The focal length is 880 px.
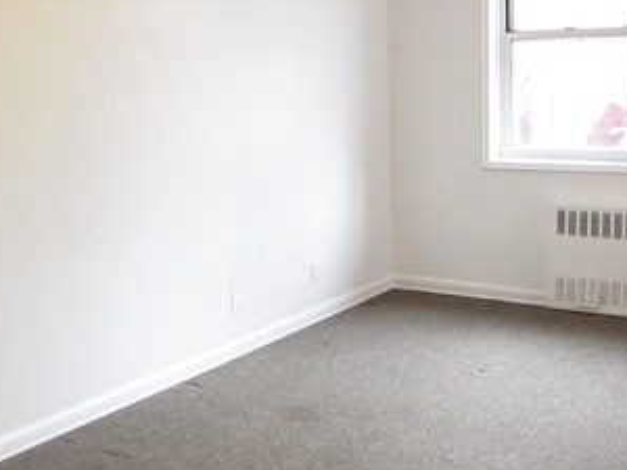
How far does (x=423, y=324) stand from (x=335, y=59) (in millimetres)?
1581

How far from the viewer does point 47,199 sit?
136 inches

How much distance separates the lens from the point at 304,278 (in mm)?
4919

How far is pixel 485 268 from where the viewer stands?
17.6ft

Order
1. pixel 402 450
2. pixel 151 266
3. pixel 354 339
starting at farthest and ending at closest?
pixel 354 339 → pixel 151 266 → pixel 402 450

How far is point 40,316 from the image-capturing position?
137 inches

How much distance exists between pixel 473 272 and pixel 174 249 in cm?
212

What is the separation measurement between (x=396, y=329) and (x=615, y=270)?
1.26 m

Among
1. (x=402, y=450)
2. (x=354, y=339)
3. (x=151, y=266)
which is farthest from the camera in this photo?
(x=354, y=339)

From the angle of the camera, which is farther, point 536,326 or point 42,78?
point 536,326

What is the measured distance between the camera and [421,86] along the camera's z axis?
541 centimetres

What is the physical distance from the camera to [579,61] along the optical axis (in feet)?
16.5

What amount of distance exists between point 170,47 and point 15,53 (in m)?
0.81

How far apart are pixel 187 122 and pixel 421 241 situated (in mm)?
2053

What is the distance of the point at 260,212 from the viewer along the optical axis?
4.56 metres

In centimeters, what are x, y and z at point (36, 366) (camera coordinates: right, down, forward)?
(-108, 51, 348)

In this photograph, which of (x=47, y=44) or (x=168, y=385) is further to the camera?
(x=168, y=385)

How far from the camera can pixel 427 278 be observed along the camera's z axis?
5591 mm

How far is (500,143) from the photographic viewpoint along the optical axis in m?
5.30

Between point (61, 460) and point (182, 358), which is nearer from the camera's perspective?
point (61, 460)

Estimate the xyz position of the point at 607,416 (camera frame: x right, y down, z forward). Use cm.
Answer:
(118, 73, 352)

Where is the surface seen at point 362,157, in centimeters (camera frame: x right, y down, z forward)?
(30, -47, 534)

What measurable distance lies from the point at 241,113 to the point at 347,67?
102 cm
